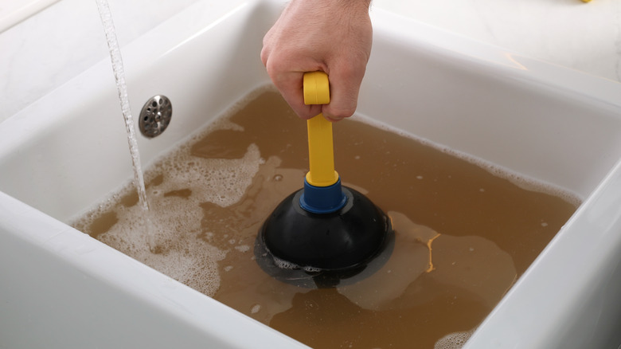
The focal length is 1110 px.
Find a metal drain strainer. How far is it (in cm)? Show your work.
Pixel: (155, 115)
Opposite edges: (146, 136), (165, 96)
Apparent size = √((165 - 146)² + (136 - 96)²) = 44 px
Actual size ≈ 4.7 cm
Depth = focal length × actual size / apparent size = 1110 × 4.7 / 44 = 118.6 cm
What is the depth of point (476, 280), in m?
1.01
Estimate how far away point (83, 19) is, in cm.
123.4
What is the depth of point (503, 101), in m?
1.12
